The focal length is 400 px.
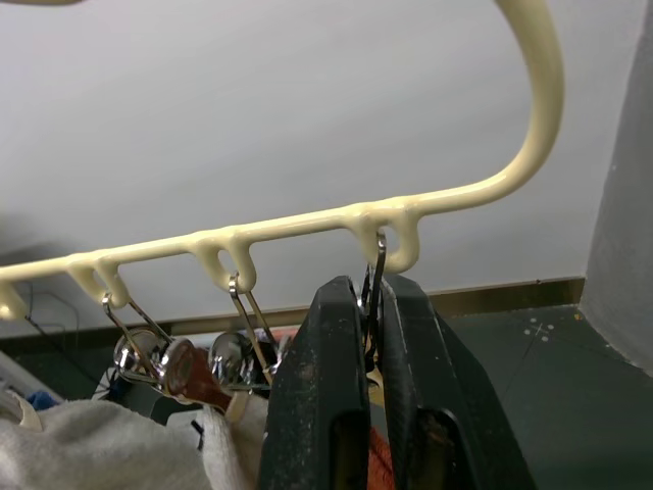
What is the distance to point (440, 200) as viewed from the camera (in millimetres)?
101

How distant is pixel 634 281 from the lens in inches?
31.98

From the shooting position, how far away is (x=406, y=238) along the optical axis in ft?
0.348

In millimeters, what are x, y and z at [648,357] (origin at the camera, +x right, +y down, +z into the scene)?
(694, 252, 839)

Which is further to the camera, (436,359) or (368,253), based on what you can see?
(368,253)

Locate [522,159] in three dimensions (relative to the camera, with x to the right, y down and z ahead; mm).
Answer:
(45, -18, 89)

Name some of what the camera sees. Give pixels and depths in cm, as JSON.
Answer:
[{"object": "metal clip", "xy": [374, 266], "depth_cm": 10.1}]

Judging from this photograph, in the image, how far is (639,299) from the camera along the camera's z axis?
2.663ft

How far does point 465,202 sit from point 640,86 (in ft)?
2.606

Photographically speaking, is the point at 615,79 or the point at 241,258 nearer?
the point at 241,258

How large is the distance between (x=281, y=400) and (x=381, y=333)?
3.1cm

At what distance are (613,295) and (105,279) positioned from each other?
3.460 feet

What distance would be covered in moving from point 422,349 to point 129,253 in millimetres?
102

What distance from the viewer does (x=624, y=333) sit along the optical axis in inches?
34.93

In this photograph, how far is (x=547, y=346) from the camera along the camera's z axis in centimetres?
97.3

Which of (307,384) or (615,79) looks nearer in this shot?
(307,384)

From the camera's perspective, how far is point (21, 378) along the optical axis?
955 millimetres

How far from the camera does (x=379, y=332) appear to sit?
8.8 centimetres
